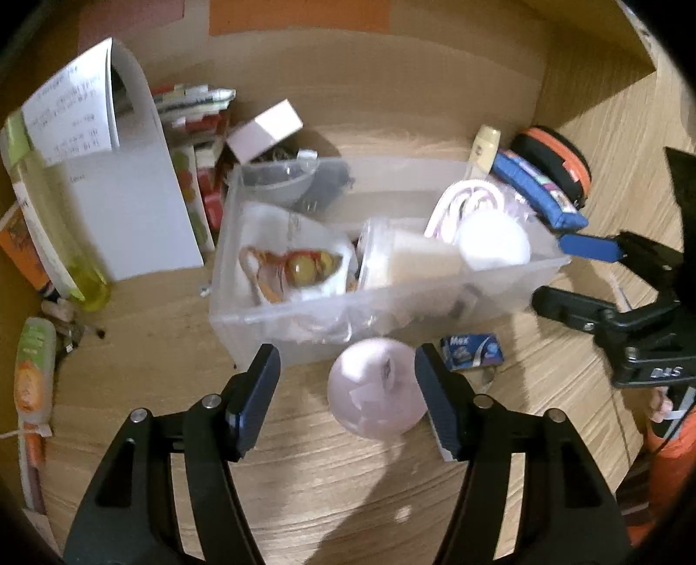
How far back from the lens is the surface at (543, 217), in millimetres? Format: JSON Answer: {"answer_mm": 293}
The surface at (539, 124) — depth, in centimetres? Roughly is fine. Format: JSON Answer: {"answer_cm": 33}
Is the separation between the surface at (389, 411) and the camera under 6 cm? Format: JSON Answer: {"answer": false}
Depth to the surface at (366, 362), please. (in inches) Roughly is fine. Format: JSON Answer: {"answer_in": 6}
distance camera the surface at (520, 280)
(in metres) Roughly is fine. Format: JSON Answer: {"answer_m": 0.16}
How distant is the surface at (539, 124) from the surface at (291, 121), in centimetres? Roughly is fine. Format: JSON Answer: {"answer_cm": 45}
